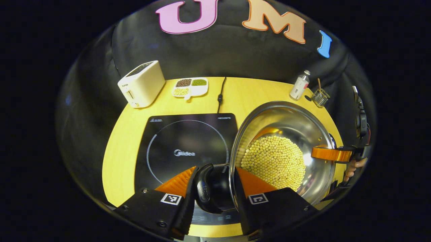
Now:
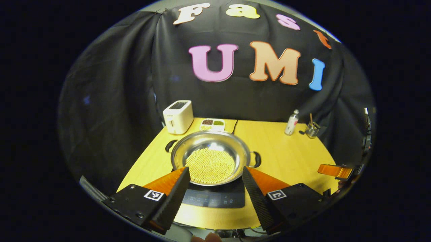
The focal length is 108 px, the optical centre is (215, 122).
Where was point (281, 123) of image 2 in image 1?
[285, 84]
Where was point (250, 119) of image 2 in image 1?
[243, 76]
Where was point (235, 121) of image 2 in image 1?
[223, 79]
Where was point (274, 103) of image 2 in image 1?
[276, 59]
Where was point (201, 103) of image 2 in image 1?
[172, 61]
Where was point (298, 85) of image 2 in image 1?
[305, 46]
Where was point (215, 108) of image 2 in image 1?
[193, 65]
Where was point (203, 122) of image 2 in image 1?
[177, 84]
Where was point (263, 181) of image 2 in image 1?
on the gripper
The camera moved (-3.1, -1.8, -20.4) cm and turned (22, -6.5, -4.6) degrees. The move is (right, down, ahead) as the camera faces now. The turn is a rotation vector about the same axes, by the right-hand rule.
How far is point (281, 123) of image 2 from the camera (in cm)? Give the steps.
Same point in image 1: (285, 84)
Lens distortion: too large to triangulate
Depth ≈ 73.1 cm
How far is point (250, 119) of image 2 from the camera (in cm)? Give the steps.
Same point in image 1: (243, 76)
Lens distortion: too large to triangulate
Depth ≈ 77.1 cm
